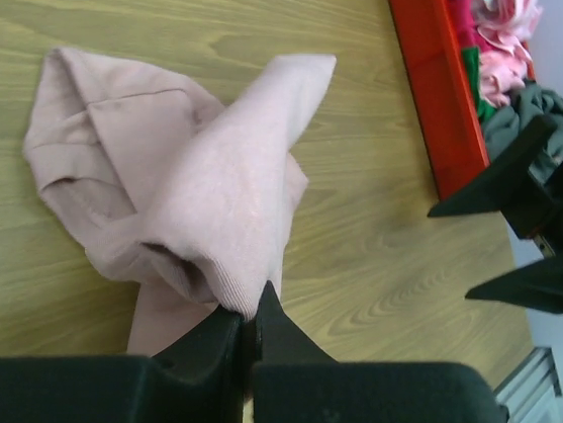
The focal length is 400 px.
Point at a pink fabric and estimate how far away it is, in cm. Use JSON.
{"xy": [503, 73], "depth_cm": 49.7}
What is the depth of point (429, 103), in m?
0.537
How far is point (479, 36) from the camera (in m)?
0.501
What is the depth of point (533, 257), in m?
0.686
